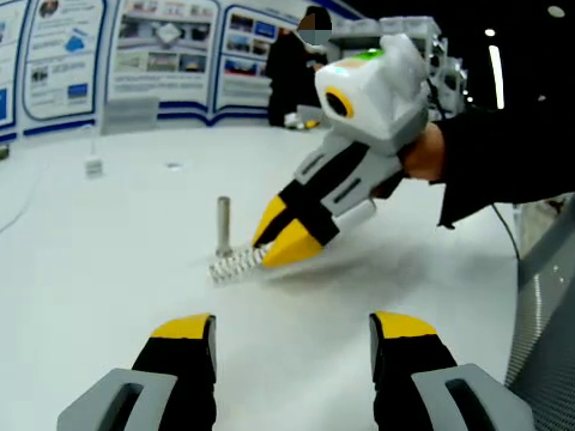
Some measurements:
Q: Estimate the real-world distance between the spot at pixel (441, 139) and the spot at pixel (198, 310). Answer in metres. Roughly is fine.
A: Approx. 0.25m.
Q: Compared with the spot at pixel (252, 323), is the spot at pixel (193, 84) farther from the camera?
A: Yes.
Q: Between the spot at pixel (252, 323) and the spot at pixel (143, 104), what's the distance in metres? Roughly is fine.
A: Approx. 1.69m.
Q: distance from camera to the spot at pixel (116, 65) in metres? Roughly is fine.
A: Approx. 1.39m.
Q: Please estimate how far the spot at pixel (368, 171) lies from the spot at pixel (116, 65). Answer in metres. Roughly is fine.
A: Approx. 2.17m.
Q: Which has the larger distance to the camera, the spot at pixel (368, 171) or the spot at pixel (143, 104)?
A: The spot at pixel (143, 104).
